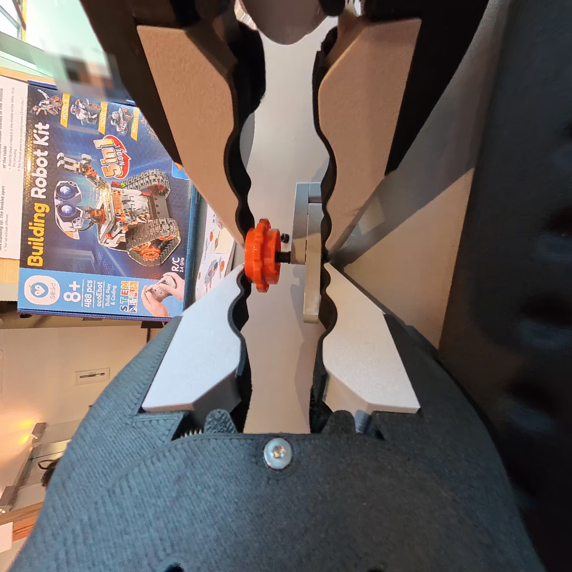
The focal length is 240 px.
**Tell me the distance from the camera to the spot at pixel (x=177, y=246). (in cm) Just the number.**
37.5

**Q: distance between the spot at pixel (x=466, y=179) and the spot at pixel (x=177, y=246) (cm)? Just the number.**
37.1

**So how far away from us is the spot at pixel (x=153, y=422) in this picture (cm)? Just the number.**
6.0

**which one closer to camera, the spot at pixel (x=523, y=12) or the spot at pixel (x=465, y=158)?**
spot at pixel (x=523, y=12)

**If you stretched a string from the spot at pixel (x=153, y=422) straight to the spot at pixel (x=465, y=158), how long would it be (cm)? Just the number.**
13.6

**Can you tell how far the spot at pixel (x=420, y=160) is from the camera (cm)? Just the number.**
10.8

**What's the depth of the spot at pixel (x=180, y=19) in this frame (cm)? Just the number.**
6.3

